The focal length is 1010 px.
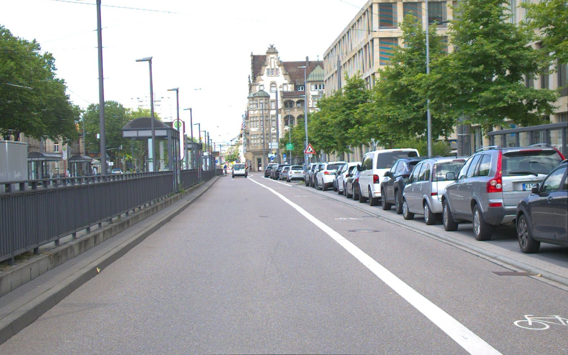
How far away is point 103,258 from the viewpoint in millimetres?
14655

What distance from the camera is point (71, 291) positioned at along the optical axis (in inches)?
444

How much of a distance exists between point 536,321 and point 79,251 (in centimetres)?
739

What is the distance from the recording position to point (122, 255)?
51.6ft

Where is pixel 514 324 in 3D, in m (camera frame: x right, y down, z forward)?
(2.13, 1.37, 9.28)

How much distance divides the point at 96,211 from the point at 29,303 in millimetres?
7664

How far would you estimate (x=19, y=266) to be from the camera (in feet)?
36.5

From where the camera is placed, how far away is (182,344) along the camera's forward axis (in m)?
8.10

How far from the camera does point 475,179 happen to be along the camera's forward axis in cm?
2023

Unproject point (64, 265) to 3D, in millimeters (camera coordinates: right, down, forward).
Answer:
(-2860, 1199, 13294)

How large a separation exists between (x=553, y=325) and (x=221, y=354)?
3308 millimetres

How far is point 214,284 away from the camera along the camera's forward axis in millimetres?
12456

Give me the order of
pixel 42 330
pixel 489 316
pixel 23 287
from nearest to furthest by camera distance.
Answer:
pixel 42 330, pixel 489 316, pixel 23 287

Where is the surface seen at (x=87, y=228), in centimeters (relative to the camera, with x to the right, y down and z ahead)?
(-309, 86, 1608)

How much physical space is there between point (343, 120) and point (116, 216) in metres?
56.8

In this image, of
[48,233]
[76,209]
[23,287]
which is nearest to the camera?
[23,287]

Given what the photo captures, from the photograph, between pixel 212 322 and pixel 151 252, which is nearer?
pixel 212 322

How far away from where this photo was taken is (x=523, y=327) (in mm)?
9046

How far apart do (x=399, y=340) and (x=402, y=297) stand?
111 inches

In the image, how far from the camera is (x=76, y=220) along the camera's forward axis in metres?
15.4

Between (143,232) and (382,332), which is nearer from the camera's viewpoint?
(382,332)

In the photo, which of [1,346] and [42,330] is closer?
[1,346]

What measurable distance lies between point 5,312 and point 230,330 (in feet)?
6.66
